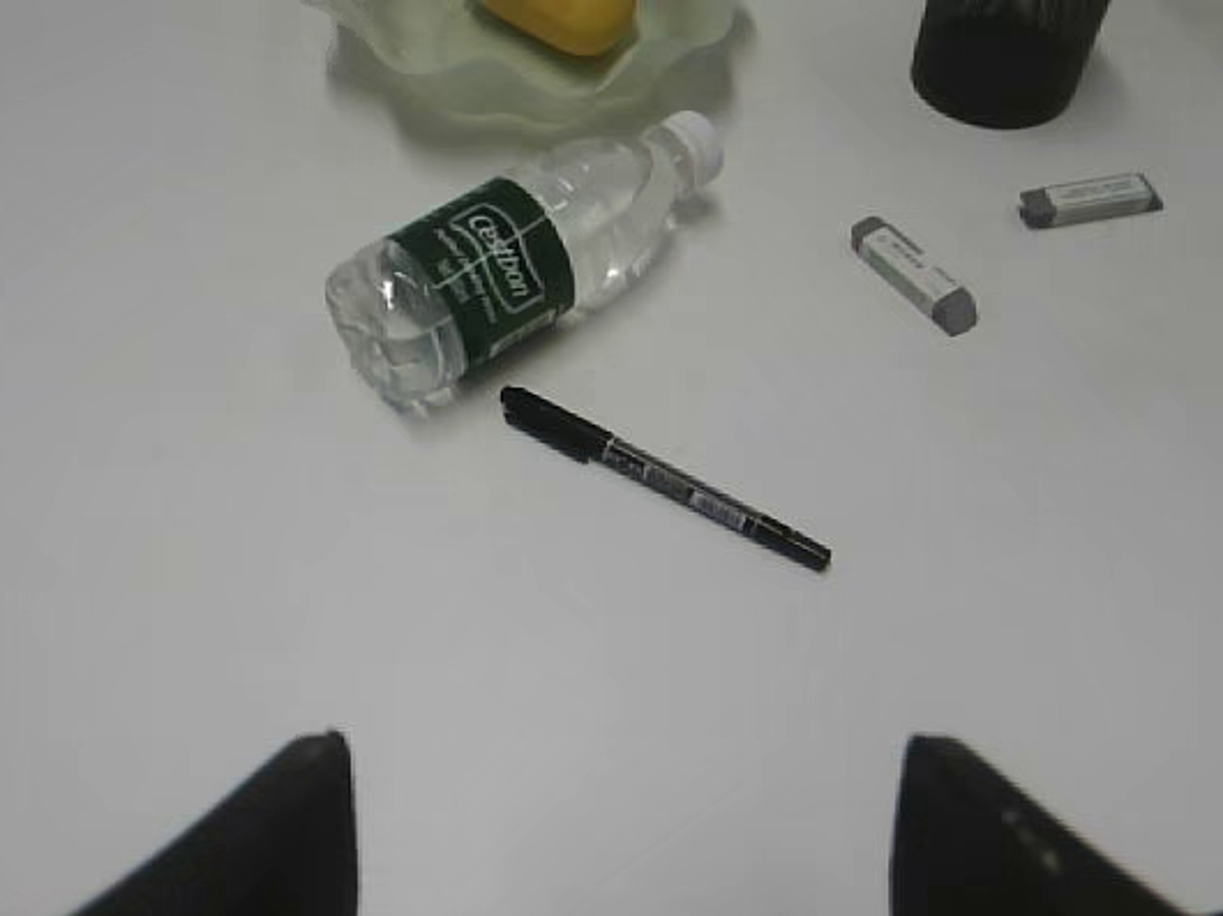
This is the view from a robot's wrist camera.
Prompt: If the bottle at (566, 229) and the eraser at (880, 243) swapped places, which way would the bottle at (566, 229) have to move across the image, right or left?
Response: Right

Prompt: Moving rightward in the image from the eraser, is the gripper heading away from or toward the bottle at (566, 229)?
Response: Away from

